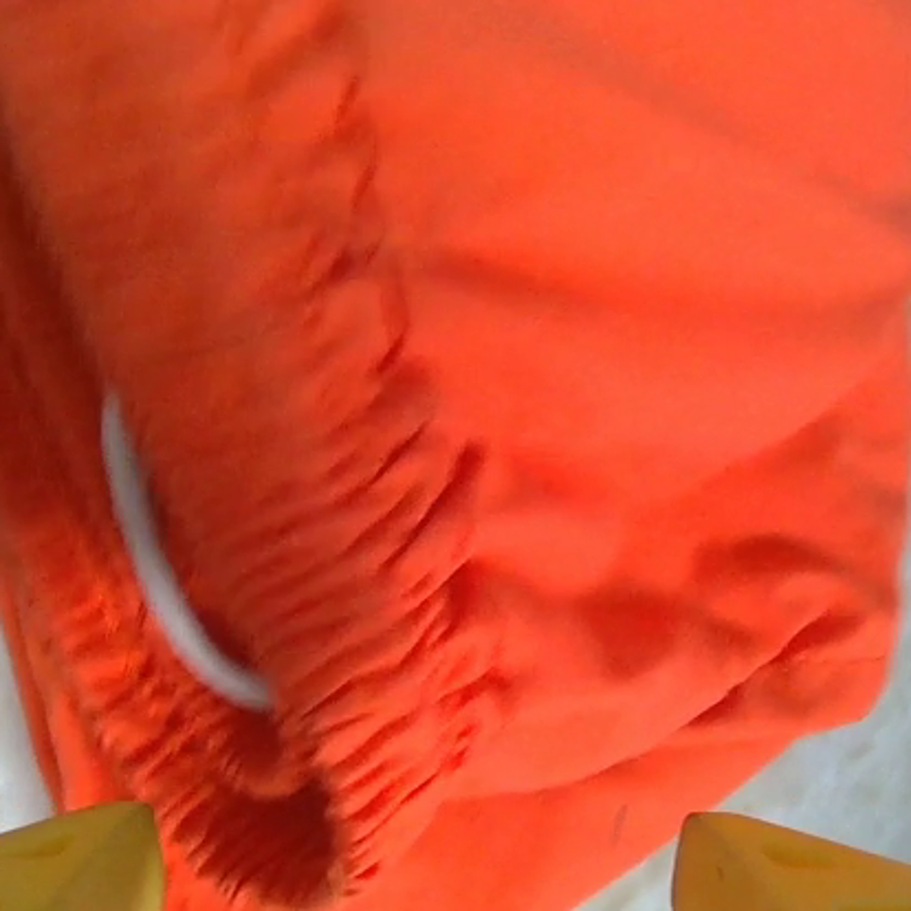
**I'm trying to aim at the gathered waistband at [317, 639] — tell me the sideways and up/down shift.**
Left 14 millimeters, then up 7 millimeters

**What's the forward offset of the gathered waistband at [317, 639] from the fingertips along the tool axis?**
31 millimeters

